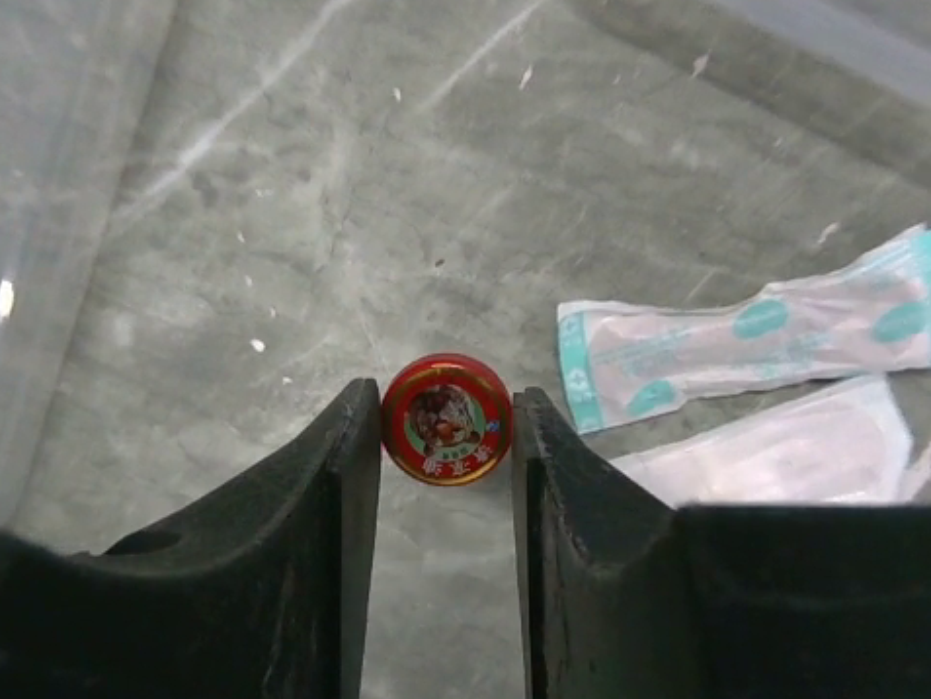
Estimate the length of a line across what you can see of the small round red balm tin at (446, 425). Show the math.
Real size ≈ 2.6 cm
Opposite edges: (446, 354), (446, 485)
Apparent size = 485 − 354 = 131 px
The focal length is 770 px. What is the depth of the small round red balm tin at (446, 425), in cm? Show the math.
Distance from the camera = focal length × real size ÷ apparent size = 770 × 2.6 ÷ 131 = 15.3 cm
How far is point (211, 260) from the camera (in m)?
0.18
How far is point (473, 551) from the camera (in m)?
0.19
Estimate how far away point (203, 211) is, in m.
0.18
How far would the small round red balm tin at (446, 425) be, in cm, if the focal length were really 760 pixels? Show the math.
Distance from the camera = focal length × real size ÷ apparent size = 760 × 2.6 ÷ 131 = 15.1 cm
